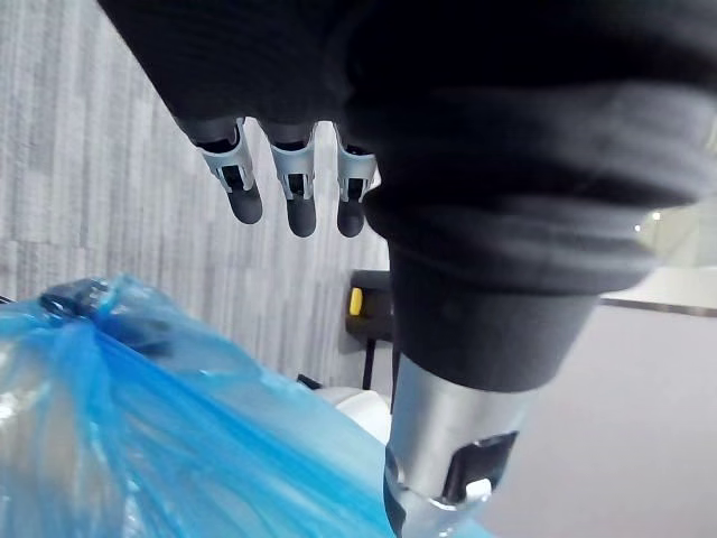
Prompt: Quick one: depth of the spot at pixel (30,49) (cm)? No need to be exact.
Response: 47 centimetres

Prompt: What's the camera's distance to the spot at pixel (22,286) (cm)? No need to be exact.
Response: 50 centimetres

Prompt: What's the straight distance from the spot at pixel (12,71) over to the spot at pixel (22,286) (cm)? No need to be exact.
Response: 30 centimetres

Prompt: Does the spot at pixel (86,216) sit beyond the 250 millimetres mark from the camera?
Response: yes

